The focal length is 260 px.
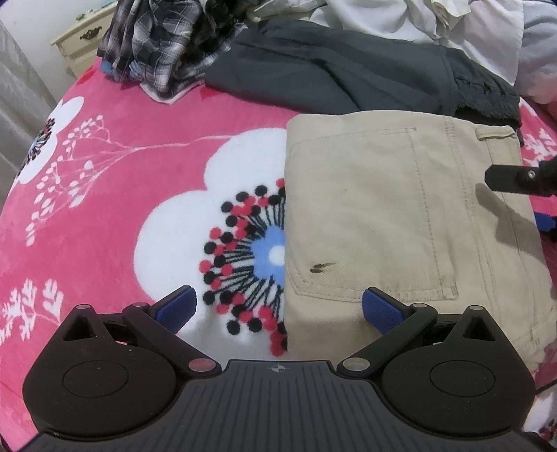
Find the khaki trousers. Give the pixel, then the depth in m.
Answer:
(383,223), 0.151 m

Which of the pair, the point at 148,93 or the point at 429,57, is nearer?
the point at 429,57

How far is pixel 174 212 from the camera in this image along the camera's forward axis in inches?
8.38

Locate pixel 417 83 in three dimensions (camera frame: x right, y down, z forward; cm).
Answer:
(12.9, -13.9, 19.2)

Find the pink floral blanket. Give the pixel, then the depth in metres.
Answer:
(104, 195), 0.228 metres

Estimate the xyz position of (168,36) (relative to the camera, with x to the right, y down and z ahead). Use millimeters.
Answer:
(-138, -247, 242)

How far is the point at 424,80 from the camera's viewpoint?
188 millimetres

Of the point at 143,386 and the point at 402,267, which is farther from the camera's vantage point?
the point at 402,267

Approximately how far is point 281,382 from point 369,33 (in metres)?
0.359

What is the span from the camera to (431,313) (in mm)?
84

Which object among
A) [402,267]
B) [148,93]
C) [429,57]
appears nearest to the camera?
[402,267]

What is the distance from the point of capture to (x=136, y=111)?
0.282 meters

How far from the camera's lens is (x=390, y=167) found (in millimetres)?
158

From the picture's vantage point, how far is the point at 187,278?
0.623 feet

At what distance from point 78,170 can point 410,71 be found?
0.382 meters

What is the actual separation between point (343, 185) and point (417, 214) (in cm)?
5.2

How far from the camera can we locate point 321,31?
0.236 metres

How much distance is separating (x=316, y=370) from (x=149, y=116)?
0.324m

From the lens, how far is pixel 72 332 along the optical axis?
0.224ft
